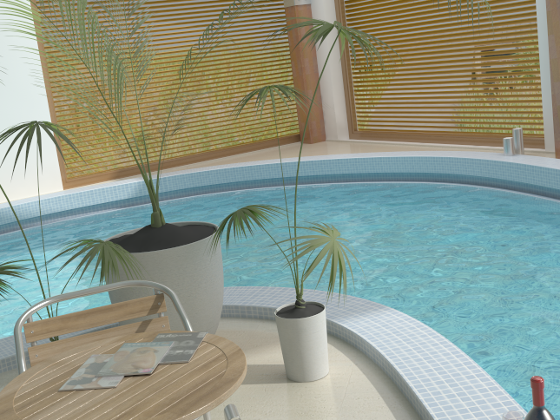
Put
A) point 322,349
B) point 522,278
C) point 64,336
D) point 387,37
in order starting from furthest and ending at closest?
point 387,37
point 522,278
point 64,336
point 322,349

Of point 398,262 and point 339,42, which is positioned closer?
point 398,262

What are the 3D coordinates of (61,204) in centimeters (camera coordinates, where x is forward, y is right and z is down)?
(987, -283, -7)

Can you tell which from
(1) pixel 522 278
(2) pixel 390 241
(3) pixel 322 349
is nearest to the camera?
(3) pixel 322 349

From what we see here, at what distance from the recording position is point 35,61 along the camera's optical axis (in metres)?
10.2

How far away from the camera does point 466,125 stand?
1677 cm

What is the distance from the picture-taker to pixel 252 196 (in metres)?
9.96

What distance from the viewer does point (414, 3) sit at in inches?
427

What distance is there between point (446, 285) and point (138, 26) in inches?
114

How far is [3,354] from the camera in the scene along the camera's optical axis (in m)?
4.32

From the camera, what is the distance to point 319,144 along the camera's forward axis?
12220mm

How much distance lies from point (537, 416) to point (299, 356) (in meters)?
1.50

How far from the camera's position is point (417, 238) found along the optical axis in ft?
22.9

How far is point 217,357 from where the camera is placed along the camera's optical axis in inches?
87.5

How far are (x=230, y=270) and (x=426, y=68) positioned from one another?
219 inches

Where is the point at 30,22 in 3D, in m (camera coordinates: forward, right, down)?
(10.16, -3.34, -2.52)

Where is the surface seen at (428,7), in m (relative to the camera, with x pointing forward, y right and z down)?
(10.65, 2.05, -2.81)

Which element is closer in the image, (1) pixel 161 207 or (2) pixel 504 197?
(2) pixel 504 197

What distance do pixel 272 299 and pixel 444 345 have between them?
4.23ft

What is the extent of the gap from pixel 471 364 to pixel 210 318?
139 cm

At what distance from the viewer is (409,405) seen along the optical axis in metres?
3.34

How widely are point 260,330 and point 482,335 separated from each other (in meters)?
1.33

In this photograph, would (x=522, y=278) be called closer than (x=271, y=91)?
No
